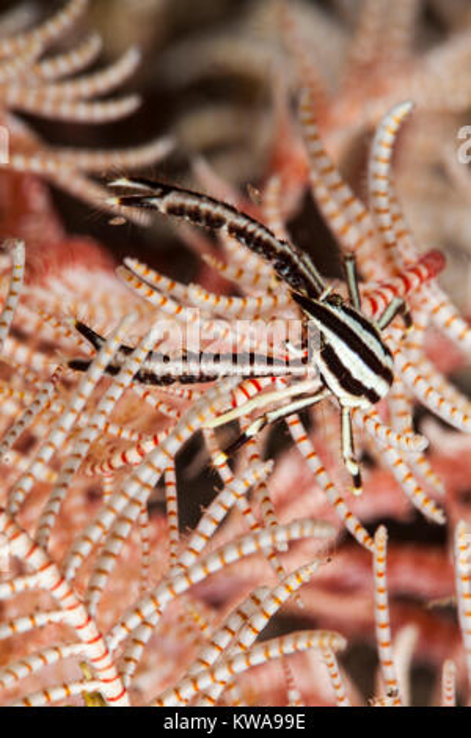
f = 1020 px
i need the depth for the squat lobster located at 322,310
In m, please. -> 0.092 m
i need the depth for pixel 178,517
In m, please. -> 0.098 m
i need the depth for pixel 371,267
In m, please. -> 0.111 m
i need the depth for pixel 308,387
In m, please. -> 0.093 m
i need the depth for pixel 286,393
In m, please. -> 0.092 m
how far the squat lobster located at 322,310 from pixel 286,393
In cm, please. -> 0.8 cm
